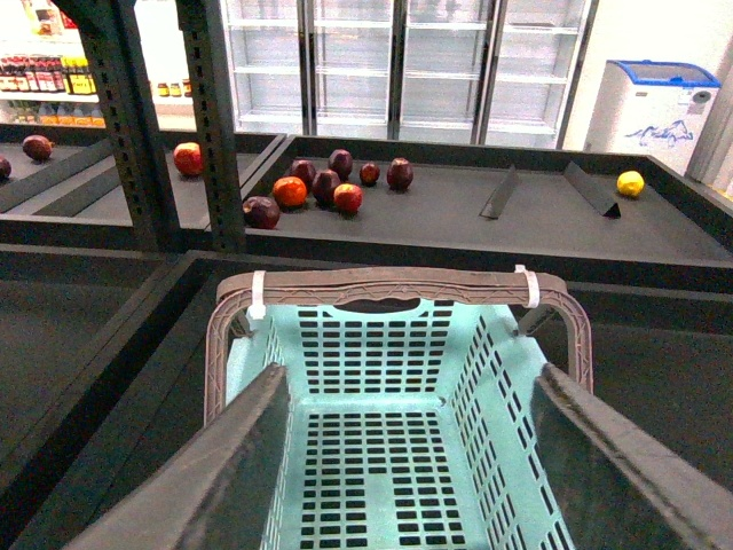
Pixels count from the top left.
the basket at pixel (504,379) ahead of fingertips along the approach axis: 0.268m
the basket at pixel (504,379) vertical misalignment, end effector frame: Down 0.246m
the basket at pixel (504,379) L/R of the fingertips: Right
